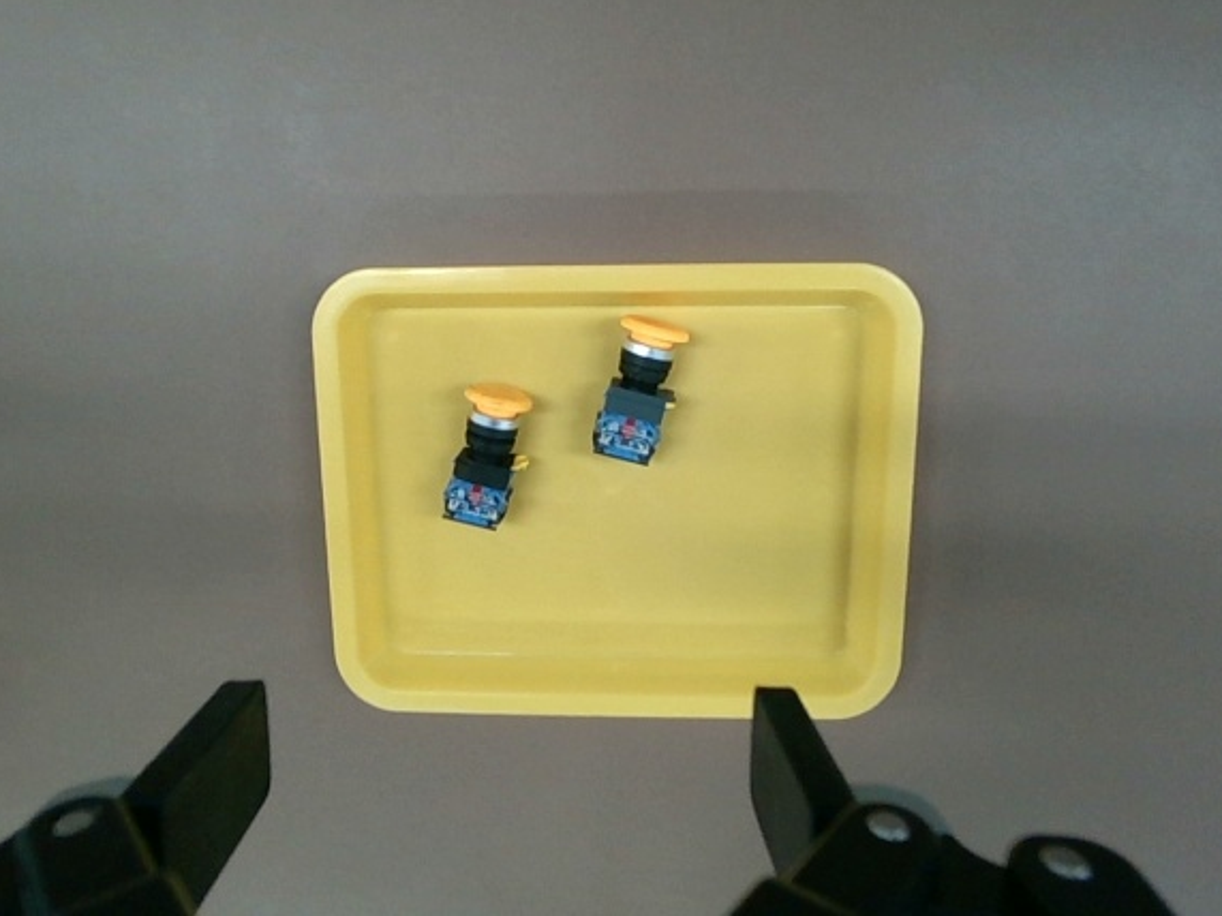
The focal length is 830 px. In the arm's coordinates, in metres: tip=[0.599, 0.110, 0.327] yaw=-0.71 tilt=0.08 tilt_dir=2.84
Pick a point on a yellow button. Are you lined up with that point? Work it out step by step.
Yellow button: at (495, 401)
Where the gripper would land: (591, 424)
Gap right in the picture ≈ -0.051 m
Gap up in the picture ≈ 0.019 m
Picture right, in the arm's axes = (cos(yaw), sin(yaw)) = (cos(-0.71), sin(-0.71)) = (0.758, -0.652)
Picture up, in the arm's axes = (-sin(yaw), cos(yaw)) = (0.652, 0.758)
Move = gap right * picture right + gap up * picture up = -0.051 * (0.758, -0.652) + 0.019 * (0.652, 0.758) = (-0.026, 0.048) m
Goal = tip + move = (0.599, 0.110) + (-0.026, 0.048) = (0.573, 0.158) m
Length of the move = sqrt((-0.026)^2 + 0.048^2) = 0.055 m
Lined up (within 0.02 m)? 0.055 >= 0.02, so no
